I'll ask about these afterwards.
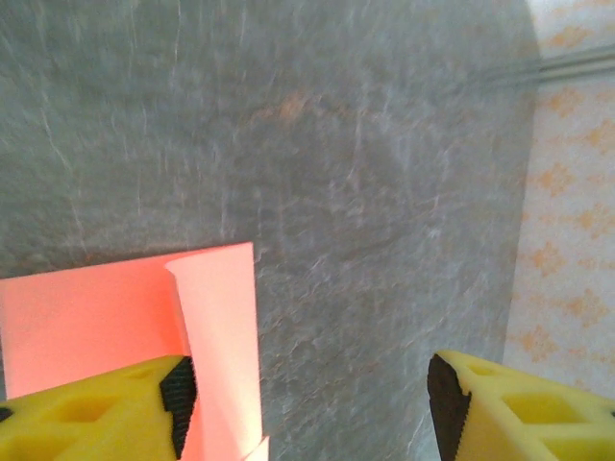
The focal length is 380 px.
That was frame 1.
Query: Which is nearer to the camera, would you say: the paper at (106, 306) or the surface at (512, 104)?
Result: the paper at (106, 306)
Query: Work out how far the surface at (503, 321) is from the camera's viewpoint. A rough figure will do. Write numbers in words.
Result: five hundred seventy-one millimetres
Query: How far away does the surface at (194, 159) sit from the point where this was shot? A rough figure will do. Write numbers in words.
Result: one hundred fifty millimetres
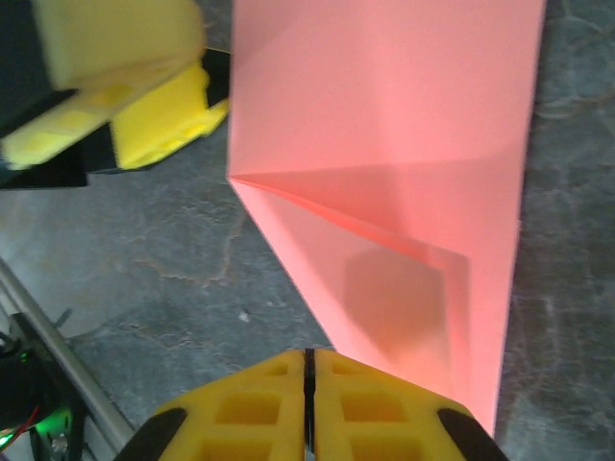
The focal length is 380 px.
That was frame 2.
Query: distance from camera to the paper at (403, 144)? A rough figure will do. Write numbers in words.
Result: one hundred fifteen millimetres
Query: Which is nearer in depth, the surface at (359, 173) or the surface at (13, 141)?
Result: the surface at (13, 141)
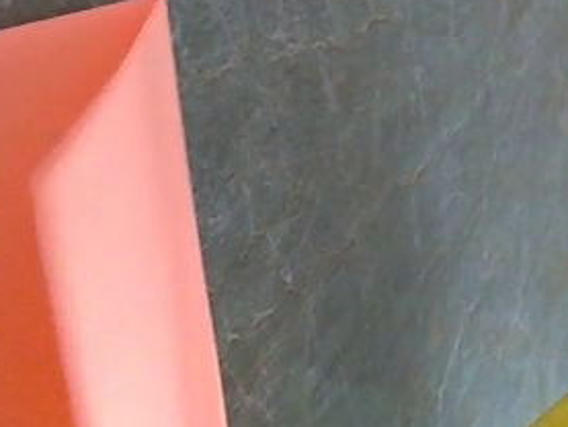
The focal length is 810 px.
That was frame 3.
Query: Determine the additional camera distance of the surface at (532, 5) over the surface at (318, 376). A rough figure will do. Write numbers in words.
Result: one hundred sixty-eight millimetres
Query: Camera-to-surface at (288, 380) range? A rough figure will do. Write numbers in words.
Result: two hundred one millimetres
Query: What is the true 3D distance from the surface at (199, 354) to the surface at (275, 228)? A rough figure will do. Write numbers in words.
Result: thirty-nine millimetres
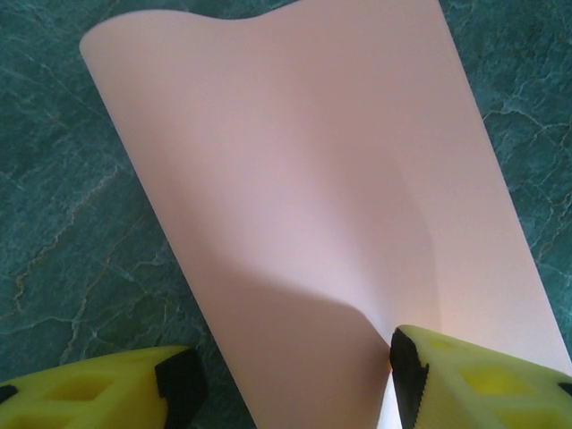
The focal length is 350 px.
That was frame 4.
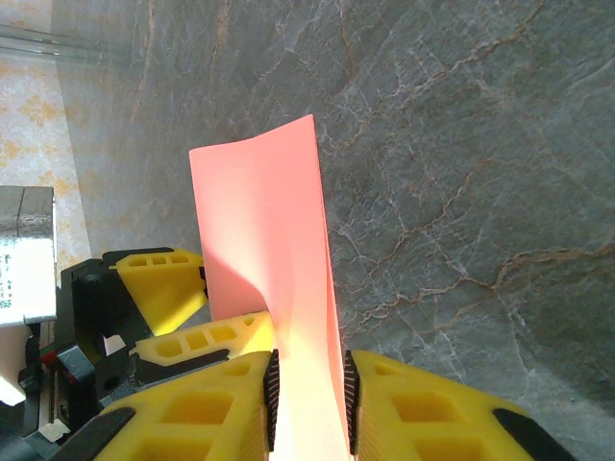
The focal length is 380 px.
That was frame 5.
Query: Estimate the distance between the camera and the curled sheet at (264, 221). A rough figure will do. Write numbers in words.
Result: one hundred eighty-four millimetres
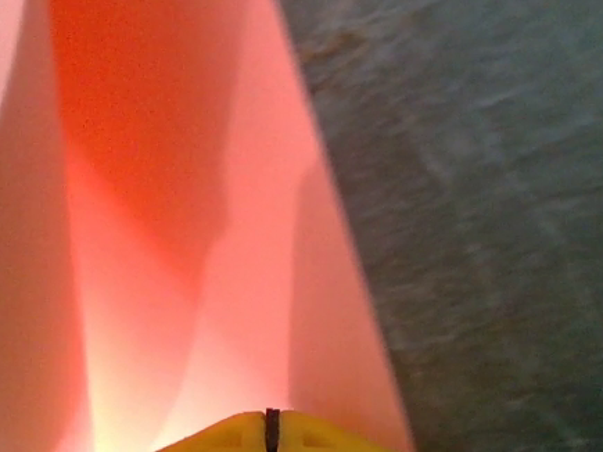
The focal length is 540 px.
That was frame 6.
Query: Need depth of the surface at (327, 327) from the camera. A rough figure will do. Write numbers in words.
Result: eighty-three millimetres
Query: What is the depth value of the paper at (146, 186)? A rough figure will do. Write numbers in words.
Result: one hundred two millimetres
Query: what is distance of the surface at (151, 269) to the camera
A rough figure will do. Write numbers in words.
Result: one hundred eight millimetres
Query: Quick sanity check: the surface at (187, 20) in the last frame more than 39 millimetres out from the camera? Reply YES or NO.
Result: YES
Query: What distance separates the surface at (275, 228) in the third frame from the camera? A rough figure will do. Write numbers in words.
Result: one hundred eighty-seven millimetres
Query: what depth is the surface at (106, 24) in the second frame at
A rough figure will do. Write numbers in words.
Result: eighty-eight millimetres
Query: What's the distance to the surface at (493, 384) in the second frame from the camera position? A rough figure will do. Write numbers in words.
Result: one hundred millimetres
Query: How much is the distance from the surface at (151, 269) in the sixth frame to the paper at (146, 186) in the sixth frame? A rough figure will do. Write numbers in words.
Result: eighteen millimetres
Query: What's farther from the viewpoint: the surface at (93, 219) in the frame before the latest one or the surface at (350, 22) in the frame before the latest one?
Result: the surface at (93, 219) in the frame before the latest one
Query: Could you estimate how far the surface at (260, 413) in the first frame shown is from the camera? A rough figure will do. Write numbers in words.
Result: one hundred ninety millimetres
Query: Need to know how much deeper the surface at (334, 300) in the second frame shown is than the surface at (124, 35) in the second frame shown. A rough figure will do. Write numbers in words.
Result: forty-three millimetres
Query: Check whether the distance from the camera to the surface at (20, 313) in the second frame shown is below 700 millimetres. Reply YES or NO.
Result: YES
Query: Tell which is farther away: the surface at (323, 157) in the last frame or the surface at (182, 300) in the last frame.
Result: the surface at (182, 300) in the last frame
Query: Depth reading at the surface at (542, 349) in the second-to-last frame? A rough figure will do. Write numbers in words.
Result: ninety-three millimetres
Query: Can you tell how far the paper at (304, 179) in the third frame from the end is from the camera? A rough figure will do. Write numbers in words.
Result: eighty-nine millimetres
